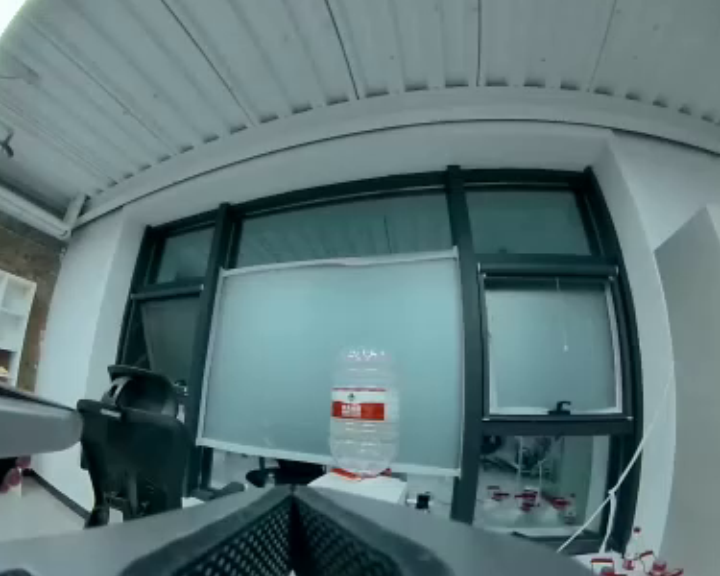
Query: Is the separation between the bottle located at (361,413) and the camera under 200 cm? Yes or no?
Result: yes
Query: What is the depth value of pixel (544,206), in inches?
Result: 68.0
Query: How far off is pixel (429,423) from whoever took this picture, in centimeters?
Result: 136.1
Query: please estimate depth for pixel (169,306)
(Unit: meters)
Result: 1.872
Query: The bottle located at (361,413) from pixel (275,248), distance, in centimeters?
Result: 142.6
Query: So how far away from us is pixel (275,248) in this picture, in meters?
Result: 1.951
